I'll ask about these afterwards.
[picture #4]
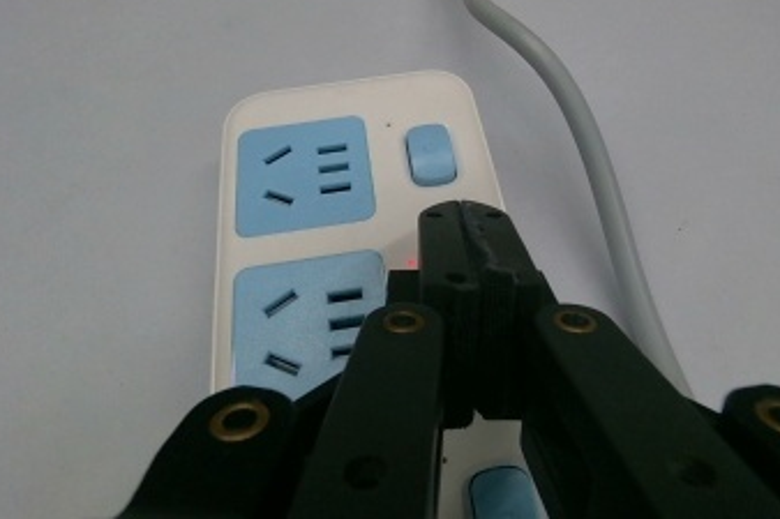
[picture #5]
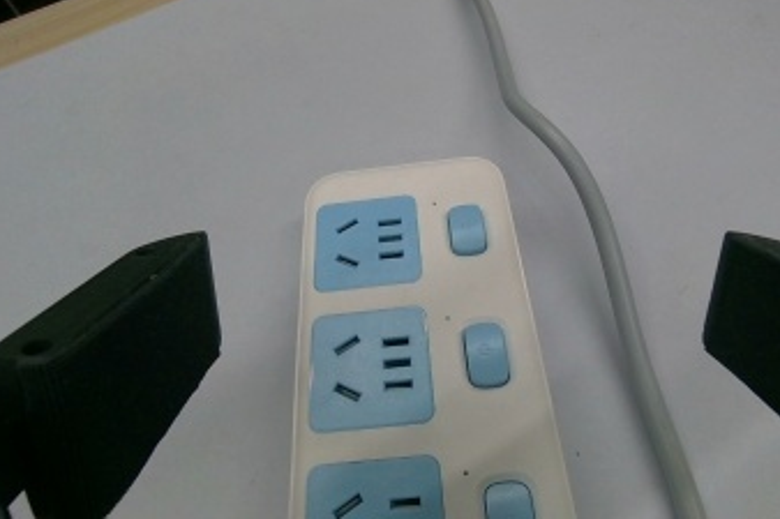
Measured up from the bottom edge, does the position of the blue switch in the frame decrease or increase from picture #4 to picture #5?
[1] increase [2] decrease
[2] decrease
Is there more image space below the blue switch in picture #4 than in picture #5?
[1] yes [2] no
[1] yes
